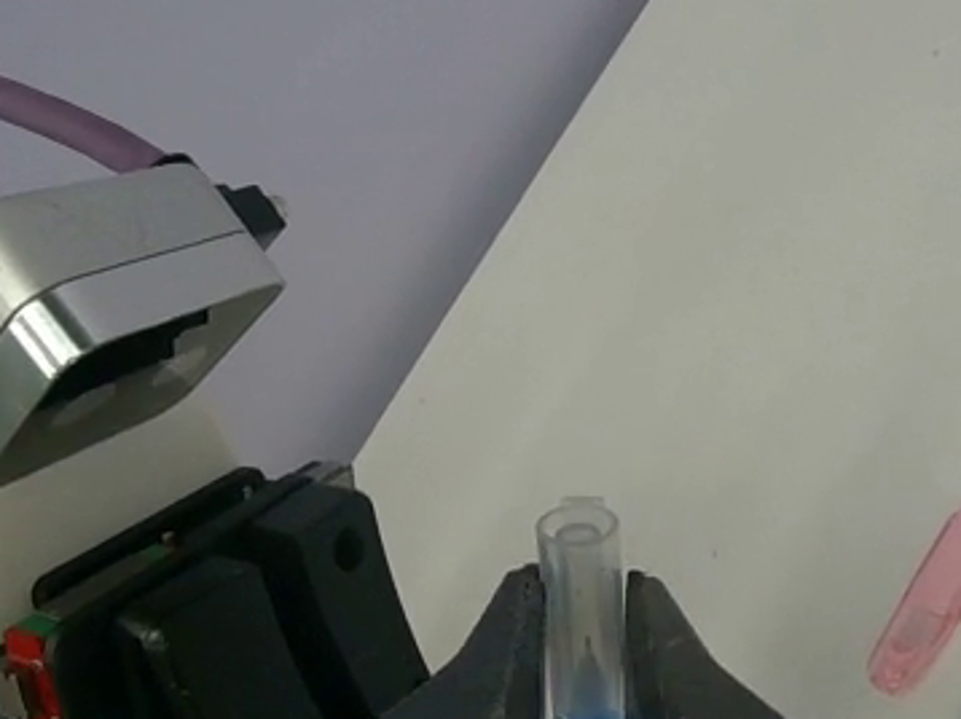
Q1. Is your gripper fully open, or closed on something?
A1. Closed on something

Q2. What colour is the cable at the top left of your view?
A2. Purple

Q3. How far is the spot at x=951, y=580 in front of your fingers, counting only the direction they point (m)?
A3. 0.164 metres

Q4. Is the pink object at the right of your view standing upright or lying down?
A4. It is lying down on the pale surface.

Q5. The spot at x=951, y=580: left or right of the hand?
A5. right

